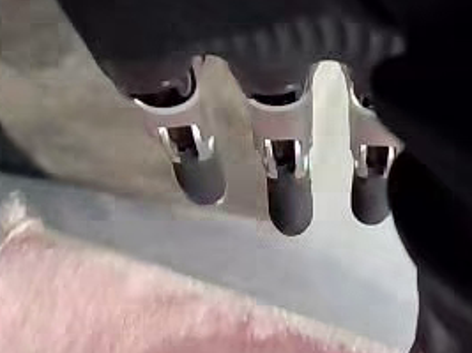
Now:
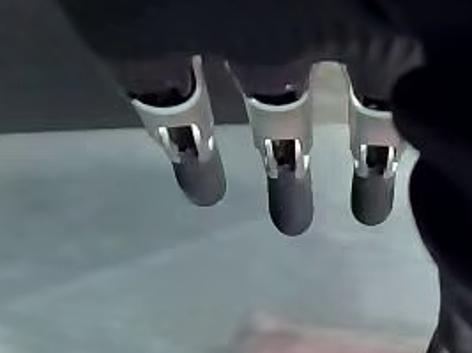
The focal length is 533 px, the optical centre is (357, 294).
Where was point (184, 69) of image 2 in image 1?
on the gripper
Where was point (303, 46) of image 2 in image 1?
on the gripper
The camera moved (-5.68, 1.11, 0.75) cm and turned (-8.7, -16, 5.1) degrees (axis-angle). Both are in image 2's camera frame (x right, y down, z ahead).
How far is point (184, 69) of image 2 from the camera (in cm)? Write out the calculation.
In image 1: it moves with the camera, so can't triangulate
Estimated depth: about 9.8 cm
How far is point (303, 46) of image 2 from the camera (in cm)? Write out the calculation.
In image 1: it moves with the camera, so can't triangulate
Estimated depth: about 7.7 cm
